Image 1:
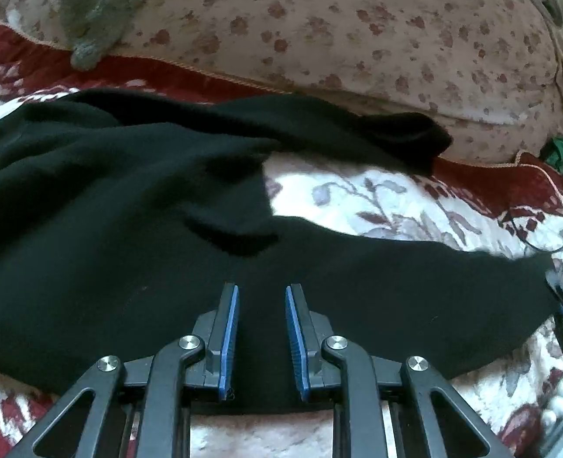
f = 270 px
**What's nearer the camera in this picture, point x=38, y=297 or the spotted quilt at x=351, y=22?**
point x=38, y=297

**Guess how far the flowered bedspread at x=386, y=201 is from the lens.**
24.3 cm

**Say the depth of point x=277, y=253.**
15.7 cm

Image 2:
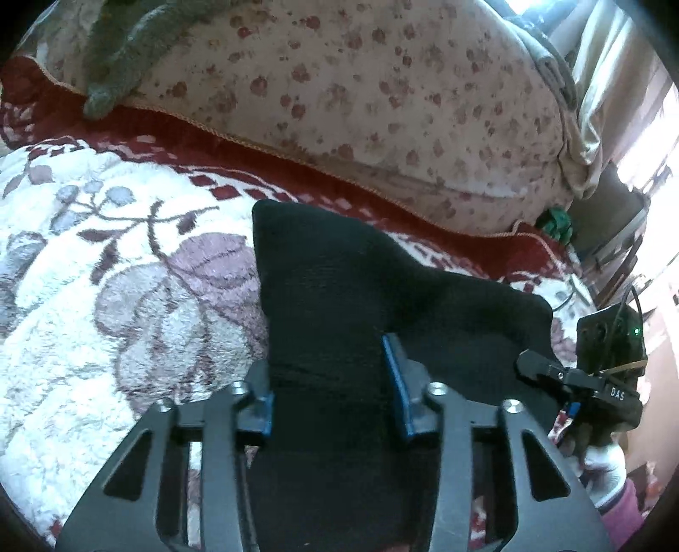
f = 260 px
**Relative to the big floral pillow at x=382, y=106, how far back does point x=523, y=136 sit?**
10.1 cm

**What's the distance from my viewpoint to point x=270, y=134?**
30.8 cm

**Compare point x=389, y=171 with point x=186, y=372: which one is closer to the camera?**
point x=186, y=372

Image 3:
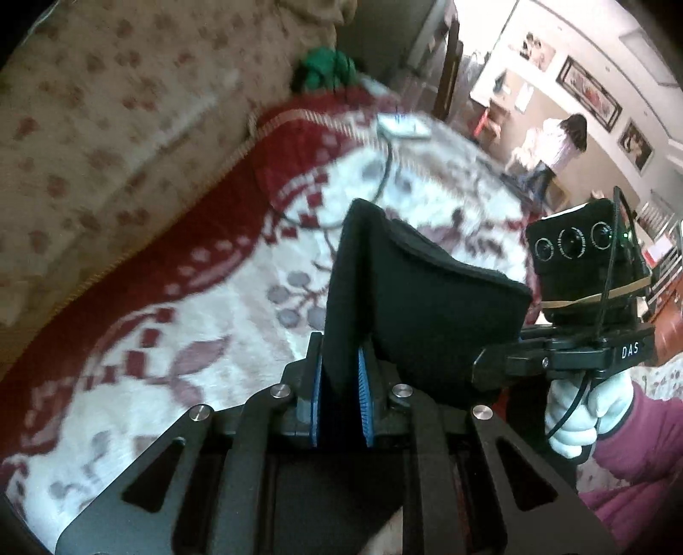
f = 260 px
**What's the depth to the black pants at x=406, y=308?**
11.5 cm

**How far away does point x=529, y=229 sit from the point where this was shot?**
18.2 cm

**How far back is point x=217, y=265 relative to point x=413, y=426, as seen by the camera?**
21.3 cm

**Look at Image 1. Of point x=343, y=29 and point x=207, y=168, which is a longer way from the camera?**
point x=343, y=29

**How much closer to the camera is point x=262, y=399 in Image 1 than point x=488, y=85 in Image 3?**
275.9 cm

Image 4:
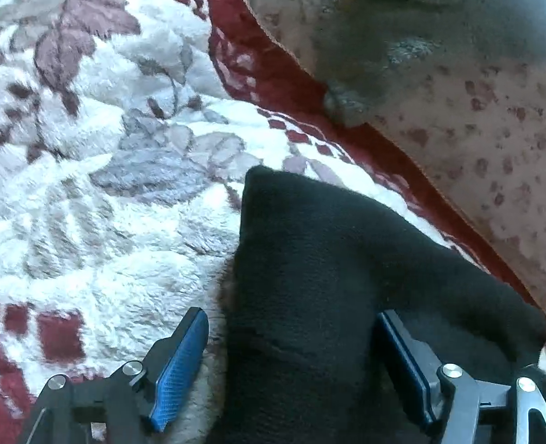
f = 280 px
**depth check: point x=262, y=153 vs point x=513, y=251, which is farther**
point x=513, y=251

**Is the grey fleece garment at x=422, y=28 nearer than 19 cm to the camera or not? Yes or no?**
no

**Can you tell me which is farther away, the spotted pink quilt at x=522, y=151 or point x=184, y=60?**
the spotted pink quilt at x=522, y=151

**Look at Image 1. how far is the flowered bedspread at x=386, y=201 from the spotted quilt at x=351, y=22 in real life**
29.2 cm

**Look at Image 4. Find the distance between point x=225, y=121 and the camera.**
26.7 cm

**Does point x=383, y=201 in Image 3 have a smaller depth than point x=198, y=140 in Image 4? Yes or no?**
no

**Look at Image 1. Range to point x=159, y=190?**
14.5 cm

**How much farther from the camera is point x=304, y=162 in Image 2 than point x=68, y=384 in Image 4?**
27.9 cm

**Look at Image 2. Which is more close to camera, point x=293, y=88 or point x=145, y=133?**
point x=145, y=133

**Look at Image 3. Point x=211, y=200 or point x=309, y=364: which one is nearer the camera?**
point x=309, y=364

